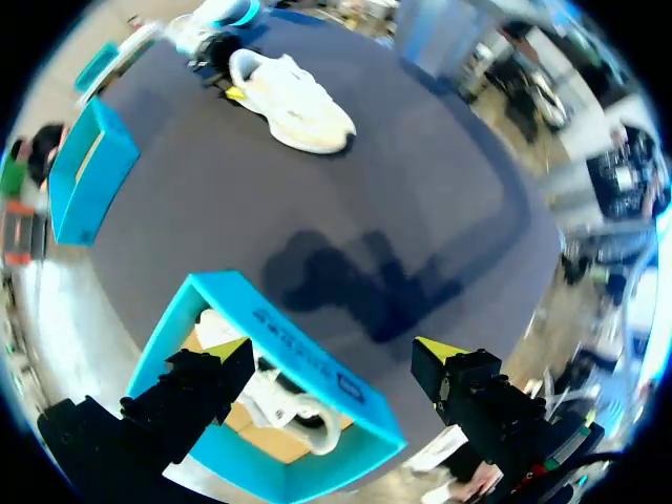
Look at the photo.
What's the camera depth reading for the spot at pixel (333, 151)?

About 338 millimeters.

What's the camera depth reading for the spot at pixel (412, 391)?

About 367 millimeters.

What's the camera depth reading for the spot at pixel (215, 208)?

About 352 millimeters.

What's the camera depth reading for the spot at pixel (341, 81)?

About 370 millimeters.

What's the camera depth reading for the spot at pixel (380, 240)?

About 368 millimeters.

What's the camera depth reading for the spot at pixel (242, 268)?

About 353 millimeters.

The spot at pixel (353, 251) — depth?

I'd estimate 365 millimeters.

